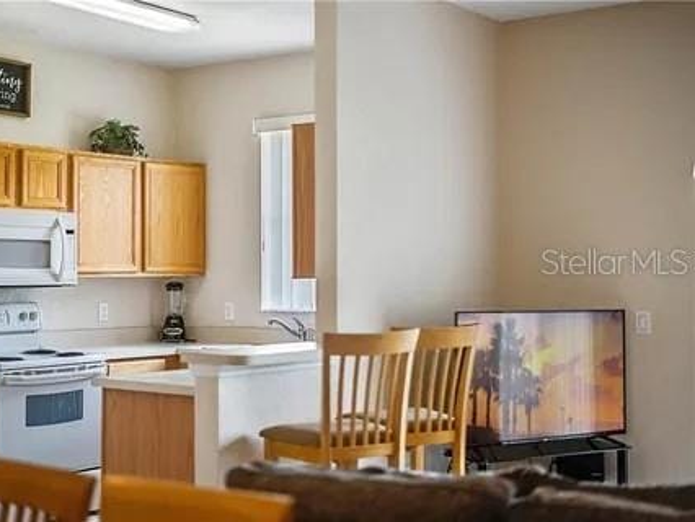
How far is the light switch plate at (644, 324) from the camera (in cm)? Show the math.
Edge pixels: (643, 310), (643, 334)
True span ≈ 12.2 cm
Span in the image = 334 - 310 = 24 px
Focal length ≈ 1050 px
Distance from the camera = focal length * true span / span in the image = 1050 * 12.2 / 24 = 533.8 cm
